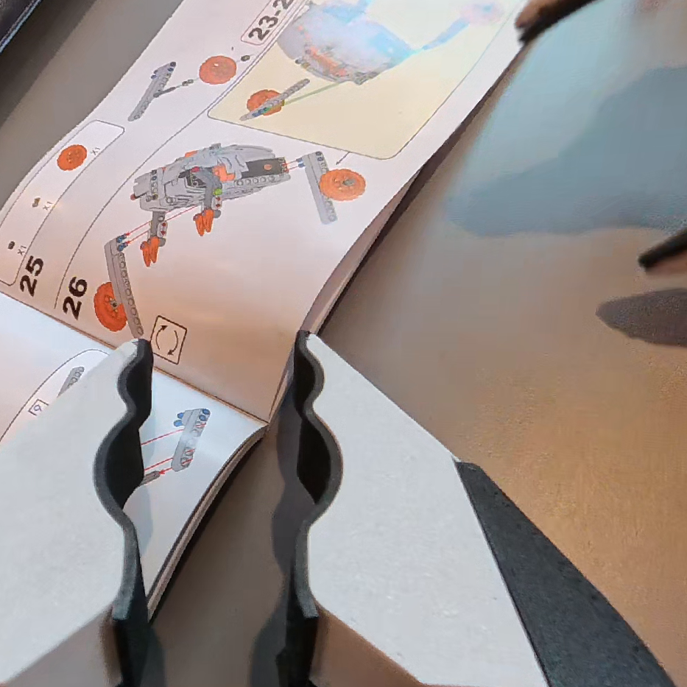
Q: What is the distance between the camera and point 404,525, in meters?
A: Estimated at 0.084 meters.
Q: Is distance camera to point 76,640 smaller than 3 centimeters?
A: No.
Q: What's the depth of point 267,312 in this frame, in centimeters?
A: It's about 16.7 centimeters away.
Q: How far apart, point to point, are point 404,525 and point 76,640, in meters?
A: Somewhere around 0.045 meters.
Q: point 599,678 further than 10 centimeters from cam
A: No.
